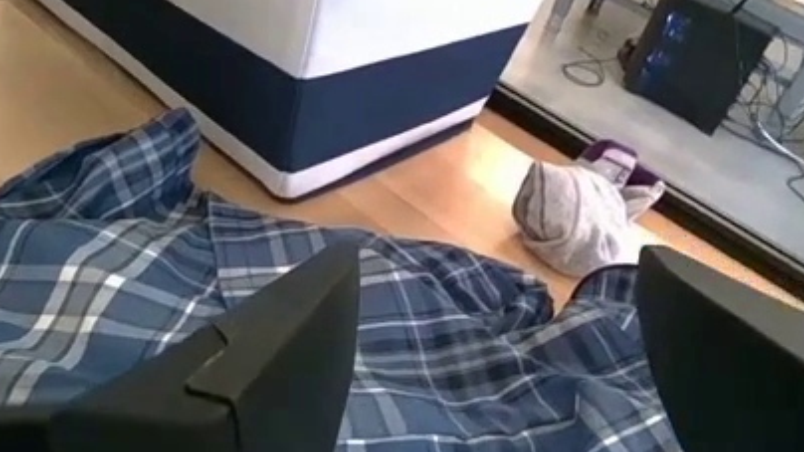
Q: I want to know how far the plaid shirt @ <508, 425> is from the camera. No need to be exact.
A: 207 millimeters.
Q: In the wrist-mounted camera's picture, how far above or below the tool's aim does the plaid shirt @ <508, 425> appear? No need to be exact.
A: 96 millimeters down.
